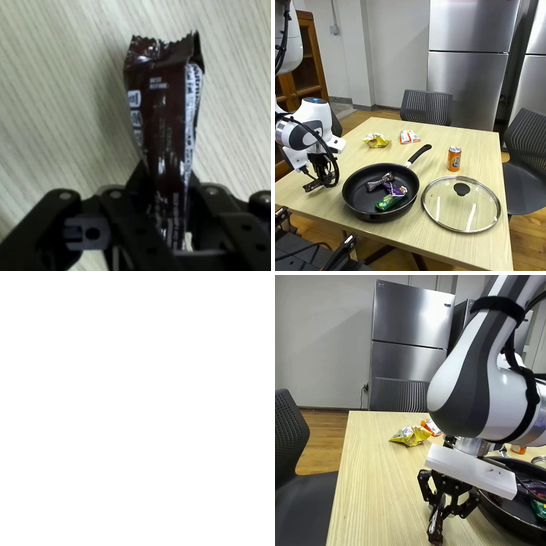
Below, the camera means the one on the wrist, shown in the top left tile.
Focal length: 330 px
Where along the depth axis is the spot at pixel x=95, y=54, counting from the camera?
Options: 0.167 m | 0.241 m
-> 0.167 m
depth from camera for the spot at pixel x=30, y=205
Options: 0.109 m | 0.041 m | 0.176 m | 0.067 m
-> 0.176 m
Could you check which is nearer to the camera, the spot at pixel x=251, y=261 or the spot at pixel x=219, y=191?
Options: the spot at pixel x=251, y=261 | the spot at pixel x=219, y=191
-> the spot at pixel x=251, y=261
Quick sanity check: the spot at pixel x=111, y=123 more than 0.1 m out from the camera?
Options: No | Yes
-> Yes
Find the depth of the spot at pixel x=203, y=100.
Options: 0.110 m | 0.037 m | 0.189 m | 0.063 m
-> 0.189 m
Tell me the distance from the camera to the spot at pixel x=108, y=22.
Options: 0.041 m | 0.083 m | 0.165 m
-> 0.165 m
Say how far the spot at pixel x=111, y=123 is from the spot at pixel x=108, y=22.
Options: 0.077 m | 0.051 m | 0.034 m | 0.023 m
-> 0.051 m
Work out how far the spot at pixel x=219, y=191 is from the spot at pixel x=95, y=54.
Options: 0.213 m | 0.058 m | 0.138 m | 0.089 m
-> 0.089 m
